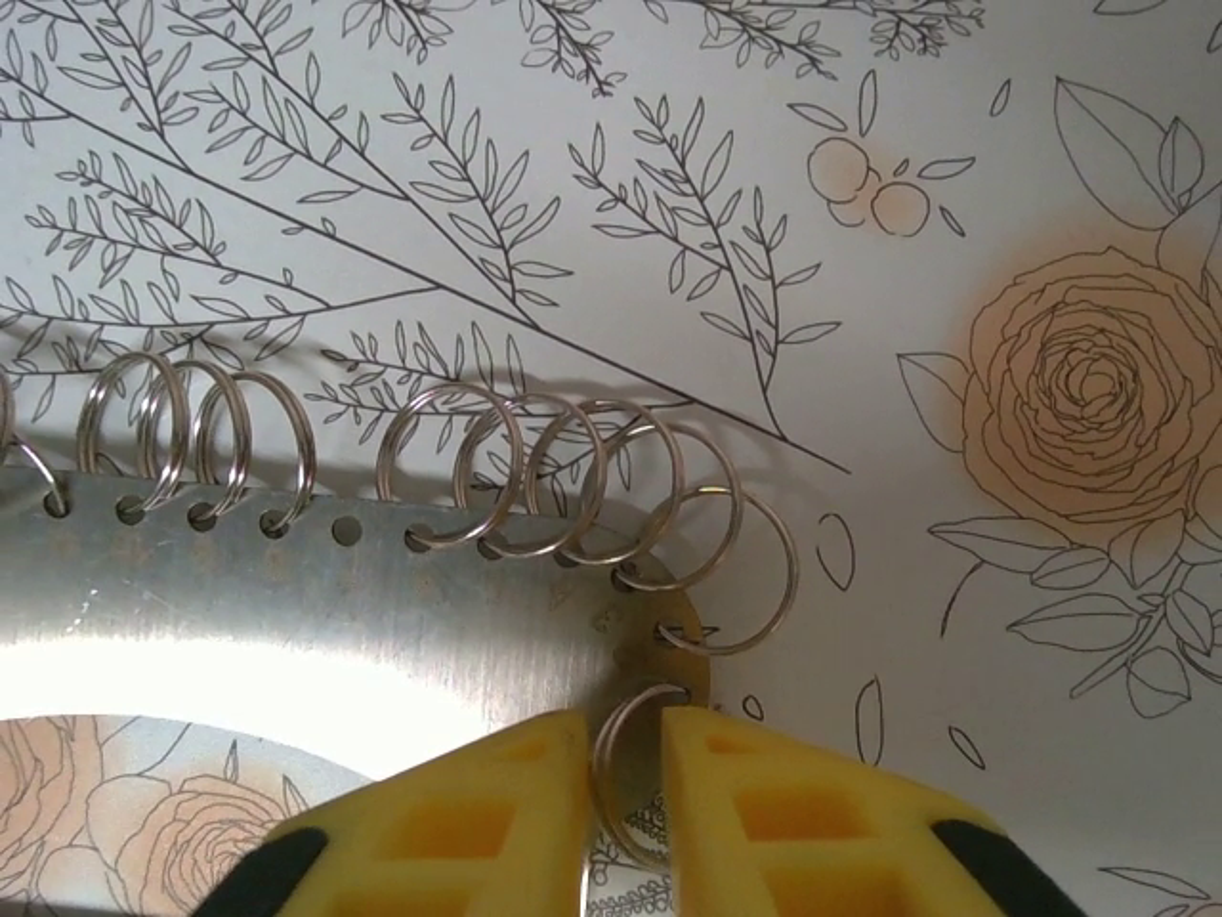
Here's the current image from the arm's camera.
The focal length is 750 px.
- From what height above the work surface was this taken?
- 0.11 m.
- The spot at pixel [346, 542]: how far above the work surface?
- 0.00 m.
